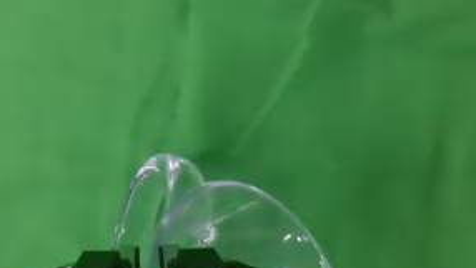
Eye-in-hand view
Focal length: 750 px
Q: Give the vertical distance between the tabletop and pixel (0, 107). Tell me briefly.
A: Pixel (0, 107) is 0.0 cm above the tabletop.
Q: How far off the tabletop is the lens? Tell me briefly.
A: The lens's height over the tabletop is 33.0 cm.
